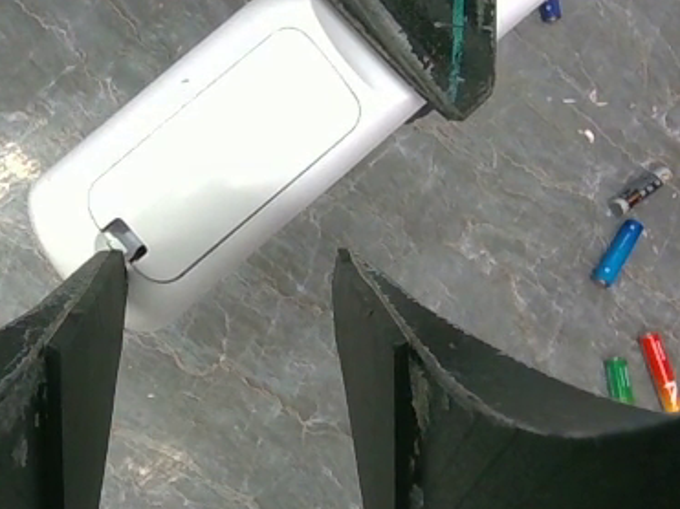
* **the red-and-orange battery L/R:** right
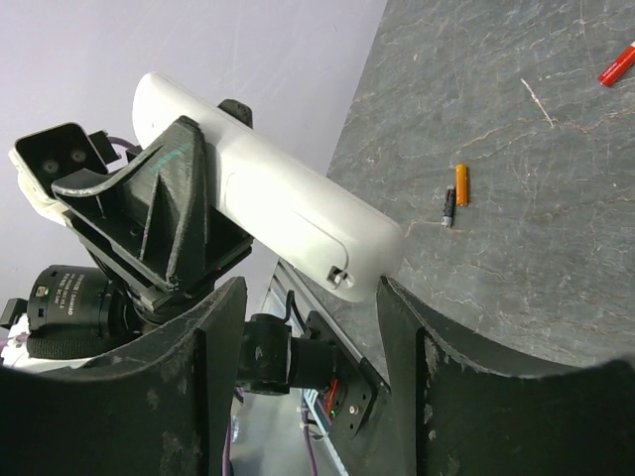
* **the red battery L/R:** right
